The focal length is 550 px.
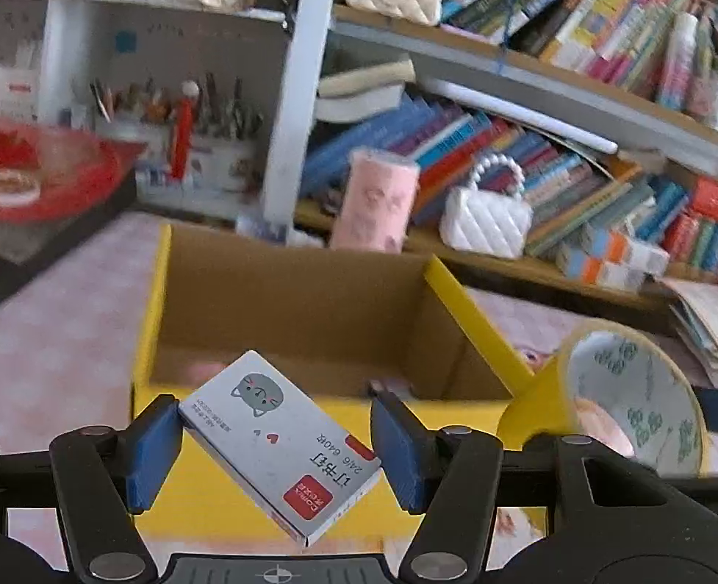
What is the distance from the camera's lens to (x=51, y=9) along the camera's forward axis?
672 mm

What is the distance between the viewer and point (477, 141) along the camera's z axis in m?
0.79

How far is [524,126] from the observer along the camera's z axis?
77.9cm

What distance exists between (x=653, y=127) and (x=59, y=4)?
3.229 feet

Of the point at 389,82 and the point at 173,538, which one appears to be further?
the point at 389,82

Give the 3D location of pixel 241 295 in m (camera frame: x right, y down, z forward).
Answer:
(-0.100, 0.003, 0.462)

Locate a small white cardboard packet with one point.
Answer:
(279,446)

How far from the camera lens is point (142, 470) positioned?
9.4 cm

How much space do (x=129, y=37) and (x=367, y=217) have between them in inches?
26.07

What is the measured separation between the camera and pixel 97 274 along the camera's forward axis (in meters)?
0.55

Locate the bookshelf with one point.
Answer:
(573, 119)

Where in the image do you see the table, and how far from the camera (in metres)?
(44, 325), 0.442 metres

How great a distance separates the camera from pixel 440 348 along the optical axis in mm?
460

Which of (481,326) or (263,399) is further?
(481,326)

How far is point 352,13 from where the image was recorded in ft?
2.12

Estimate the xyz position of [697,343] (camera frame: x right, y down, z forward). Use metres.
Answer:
(0.463, 0.072, 0.640)

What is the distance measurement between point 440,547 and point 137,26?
1083 millimetres

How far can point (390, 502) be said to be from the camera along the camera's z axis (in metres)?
0.32

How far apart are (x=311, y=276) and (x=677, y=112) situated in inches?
24.28

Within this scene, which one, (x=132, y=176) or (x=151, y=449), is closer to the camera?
(x=151, y=449)

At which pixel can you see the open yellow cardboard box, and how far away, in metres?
(205, 499), 0.282 metres
